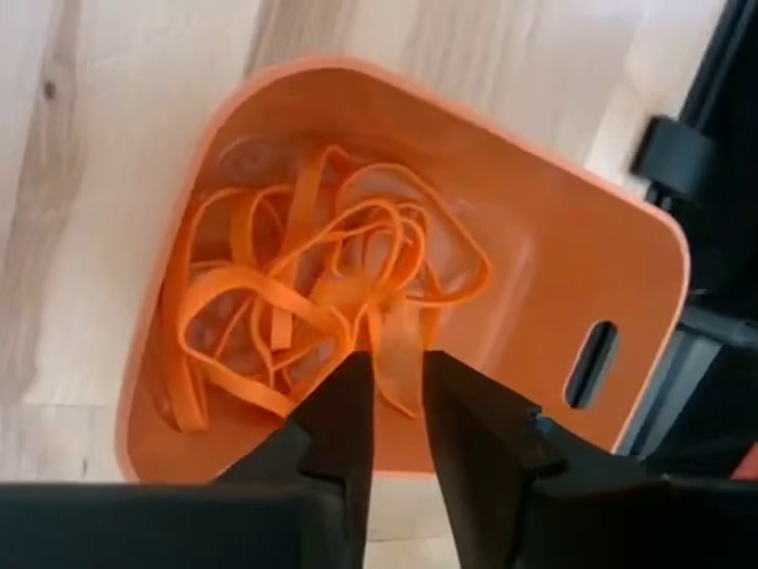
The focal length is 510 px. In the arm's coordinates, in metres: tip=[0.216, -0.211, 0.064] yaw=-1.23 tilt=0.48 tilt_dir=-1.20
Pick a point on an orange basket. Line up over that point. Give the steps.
Orange basket: at (586, 250)
Spot straight below the gripper: (309, 310)
Gap right in the image ≈ 0.098 m
Gap up in the image ≈ 0.009 m
Image right, in the arm's axes = (cos(yaw), sin(yaw)) = (cos(-1.23), sin(-1.23)) = (0.334, -0.942)
Image up, in the arm's axes = (-sin(yaw), cos(yaw)) = (0.942, 0.334)
Move = gap right × image right + gap up × image up = 0.098 × (0.334, -0.942) + 0.009 × (0.942, 0.334) = (0.041, -0.089) m
Target = tip + move = (0.216, -0.211) + (0.041, -0.089) = (0.257, -0.300) m
Distance to move = √(0.041² + (-0.089)²) = 0.098 m
Already lined up (within 0.02 m)? 0.098 ≥ 0.02, so no
